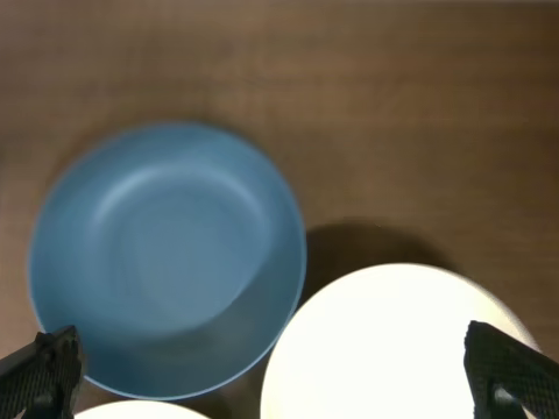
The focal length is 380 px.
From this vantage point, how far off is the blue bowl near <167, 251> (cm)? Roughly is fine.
31 cm
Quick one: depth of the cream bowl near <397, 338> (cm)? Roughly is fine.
31 cm
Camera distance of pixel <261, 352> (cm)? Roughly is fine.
26 cm
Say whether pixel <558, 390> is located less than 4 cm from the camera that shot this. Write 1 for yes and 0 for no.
0
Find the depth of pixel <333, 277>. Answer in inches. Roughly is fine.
12 in
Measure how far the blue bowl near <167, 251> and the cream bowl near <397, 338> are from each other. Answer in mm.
201 mm
